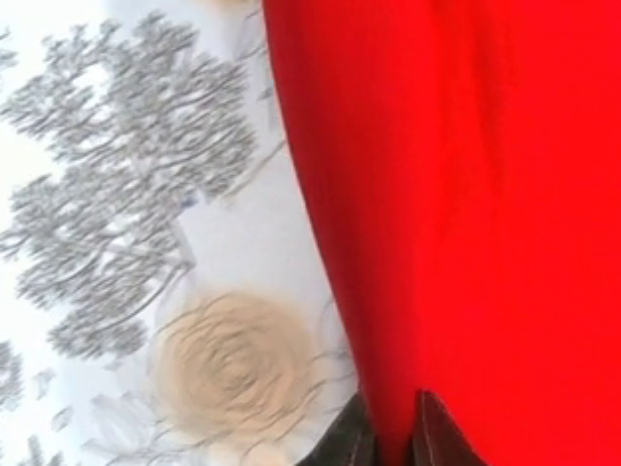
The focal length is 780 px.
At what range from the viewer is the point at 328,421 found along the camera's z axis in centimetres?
12.4

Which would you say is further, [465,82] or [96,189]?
[96,189]

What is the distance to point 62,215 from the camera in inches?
7.95

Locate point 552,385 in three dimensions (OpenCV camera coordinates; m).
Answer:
(0.051, 0.032, 0.158)

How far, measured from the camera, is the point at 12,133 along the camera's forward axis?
201mm

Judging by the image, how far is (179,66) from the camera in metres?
0.20

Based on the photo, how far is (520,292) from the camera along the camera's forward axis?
0.511 feet

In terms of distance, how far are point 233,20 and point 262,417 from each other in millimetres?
100

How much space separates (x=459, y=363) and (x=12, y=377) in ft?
0.39

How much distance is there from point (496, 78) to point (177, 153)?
0.277 feet

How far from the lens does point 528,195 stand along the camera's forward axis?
0.15 metres

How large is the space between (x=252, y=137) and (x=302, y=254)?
31mm

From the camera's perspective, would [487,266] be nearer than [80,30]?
Yes

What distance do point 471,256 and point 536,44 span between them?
0.04 m

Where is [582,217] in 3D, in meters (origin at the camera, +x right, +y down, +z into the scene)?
(0.056, -0.003, 0.157)

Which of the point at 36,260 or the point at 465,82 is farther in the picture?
the point at 36,260

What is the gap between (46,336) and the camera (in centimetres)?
20.4

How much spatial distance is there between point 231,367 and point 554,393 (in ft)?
0.28

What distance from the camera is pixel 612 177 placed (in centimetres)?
15.7

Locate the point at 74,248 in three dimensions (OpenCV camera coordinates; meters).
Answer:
(-0.058, 0.004, 0.202)

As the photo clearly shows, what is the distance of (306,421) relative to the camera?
0.670 feet
